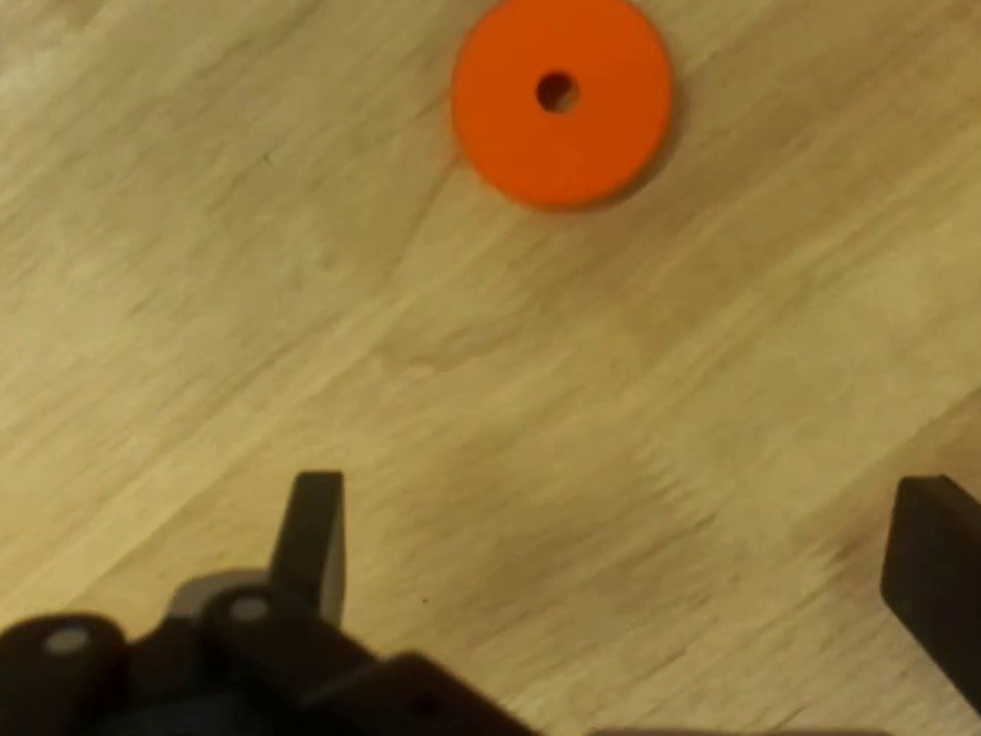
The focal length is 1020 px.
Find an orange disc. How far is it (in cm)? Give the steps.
Position in the image: (564, 70)
Edges: (451, 95), (671, 95)
Span in pixels = 671 − 451 = 220 px
Real span ≈ 3.7 cm
Distance = focal length × real span ÷ span in pixels = 1020 × 3.7 ÷ 220 = 17.2 cm
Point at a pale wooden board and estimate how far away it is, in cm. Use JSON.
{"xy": [25, 251], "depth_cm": 19.3}
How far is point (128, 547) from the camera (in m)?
0.202
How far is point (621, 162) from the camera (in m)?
0.176
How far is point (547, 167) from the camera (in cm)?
17.8
